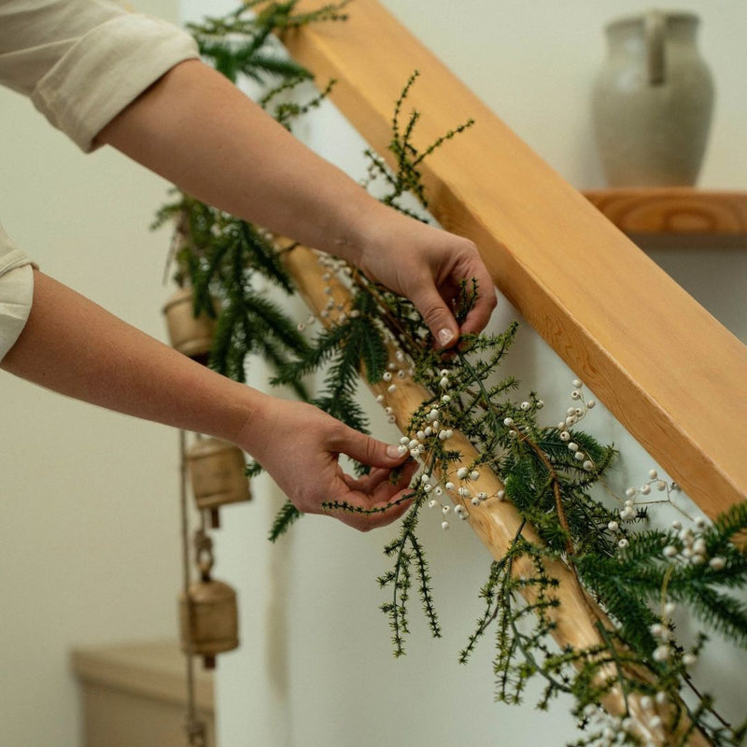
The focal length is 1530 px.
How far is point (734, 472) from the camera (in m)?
1.098
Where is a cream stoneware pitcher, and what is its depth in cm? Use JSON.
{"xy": [652, 102], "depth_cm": 176.1}
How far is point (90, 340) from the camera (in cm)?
124.5
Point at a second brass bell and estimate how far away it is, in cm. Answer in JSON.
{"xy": [218, 475], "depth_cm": 174.5}
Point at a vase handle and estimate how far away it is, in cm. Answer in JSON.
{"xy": [655, 47], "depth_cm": 174.9}
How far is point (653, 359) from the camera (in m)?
1.185
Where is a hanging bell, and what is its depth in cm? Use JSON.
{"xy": [208, 620], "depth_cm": 180.1}
